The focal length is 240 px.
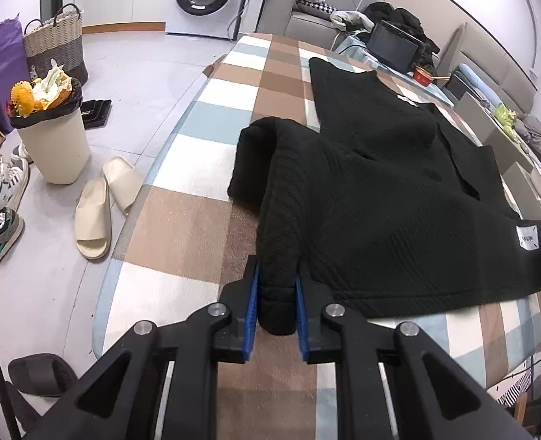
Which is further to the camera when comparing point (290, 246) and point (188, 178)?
point (188, 178)

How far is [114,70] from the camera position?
105.2cm

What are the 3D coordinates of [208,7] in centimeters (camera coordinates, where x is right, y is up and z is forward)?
(-49.3, 157.6, 125.4)

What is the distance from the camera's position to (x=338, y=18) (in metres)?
1.207

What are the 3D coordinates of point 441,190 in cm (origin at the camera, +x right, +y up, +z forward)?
(16.0, 2.6, 18.5)

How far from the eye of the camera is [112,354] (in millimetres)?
52

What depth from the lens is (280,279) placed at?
100 millimetres

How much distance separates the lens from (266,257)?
104 mm

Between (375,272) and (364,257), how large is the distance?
16mm

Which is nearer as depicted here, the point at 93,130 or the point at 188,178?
the point at 188,178

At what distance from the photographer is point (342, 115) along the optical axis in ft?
0.856

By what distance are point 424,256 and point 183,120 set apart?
0.257 metres

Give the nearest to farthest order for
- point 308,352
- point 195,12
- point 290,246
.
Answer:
point 308,352 < point 290,246 < point 195,12

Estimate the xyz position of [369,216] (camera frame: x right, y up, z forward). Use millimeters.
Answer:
(68, 2, 157)

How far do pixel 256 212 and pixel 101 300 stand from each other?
0.130m

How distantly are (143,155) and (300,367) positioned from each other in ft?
2.848

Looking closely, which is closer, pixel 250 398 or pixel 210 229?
pixel 250 398

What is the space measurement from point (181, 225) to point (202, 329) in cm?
10.9

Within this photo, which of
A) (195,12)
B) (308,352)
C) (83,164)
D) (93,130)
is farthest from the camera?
(195,12)

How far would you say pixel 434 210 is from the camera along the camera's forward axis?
0.170m

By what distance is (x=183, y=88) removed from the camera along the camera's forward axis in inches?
41.86

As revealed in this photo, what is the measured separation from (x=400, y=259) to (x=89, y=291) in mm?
692

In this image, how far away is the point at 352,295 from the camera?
14.8cm
